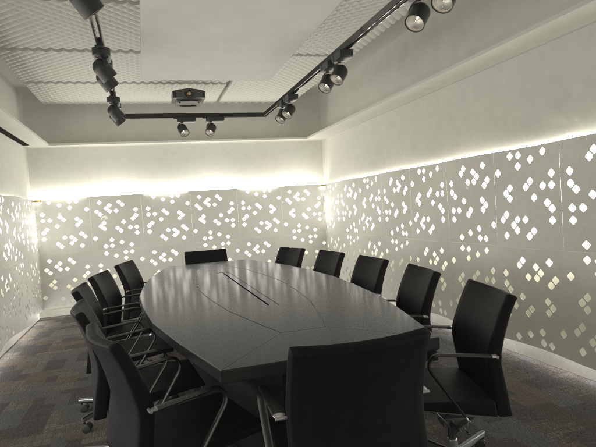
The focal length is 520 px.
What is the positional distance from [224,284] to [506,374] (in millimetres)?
1854

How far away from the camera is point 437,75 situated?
150 inches

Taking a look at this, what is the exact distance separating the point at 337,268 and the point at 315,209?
3.15 metres

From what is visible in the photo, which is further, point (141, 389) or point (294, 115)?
point (294, 115)

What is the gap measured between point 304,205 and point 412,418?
18.1 ft

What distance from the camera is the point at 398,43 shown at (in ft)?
16.1

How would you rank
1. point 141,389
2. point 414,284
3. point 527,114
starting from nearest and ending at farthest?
point 141,389 < point 414,284 < point 527,114

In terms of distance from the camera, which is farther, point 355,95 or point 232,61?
point 355,95

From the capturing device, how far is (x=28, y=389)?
11.6ft

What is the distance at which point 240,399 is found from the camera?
87.6 inches

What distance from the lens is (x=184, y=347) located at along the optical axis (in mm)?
1819

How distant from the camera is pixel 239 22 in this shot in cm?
284

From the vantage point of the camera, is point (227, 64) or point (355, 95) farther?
point (355, 95)

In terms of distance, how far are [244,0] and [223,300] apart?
1.52 meters

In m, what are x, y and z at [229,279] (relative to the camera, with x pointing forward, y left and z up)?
(3.58, 0.47, -0.39)

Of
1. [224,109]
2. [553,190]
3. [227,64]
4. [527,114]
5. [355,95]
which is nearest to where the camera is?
[553,190]

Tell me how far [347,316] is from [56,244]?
5129 mm

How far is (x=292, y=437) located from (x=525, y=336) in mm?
2561

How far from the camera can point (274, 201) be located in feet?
22.4

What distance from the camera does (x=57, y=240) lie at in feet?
19.9

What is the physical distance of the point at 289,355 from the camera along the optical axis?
53.5 inches

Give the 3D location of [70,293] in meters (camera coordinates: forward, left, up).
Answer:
(6.15, 2.71, -0.83)

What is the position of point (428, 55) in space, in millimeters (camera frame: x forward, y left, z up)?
(4426, -1121, 1445)
